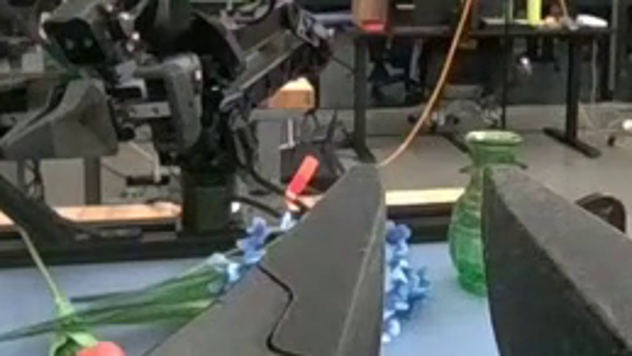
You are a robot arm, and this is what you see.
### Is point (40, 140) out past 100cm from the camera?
Nope.

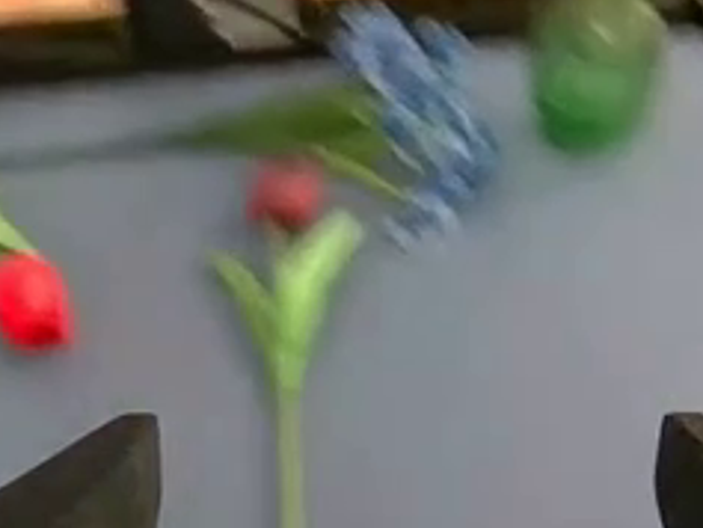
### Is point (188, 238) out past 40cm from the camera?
Yep.

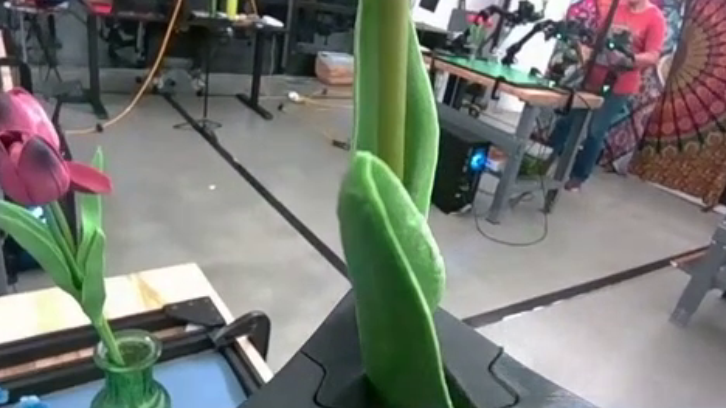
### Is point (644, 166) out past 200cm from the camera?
Yep.

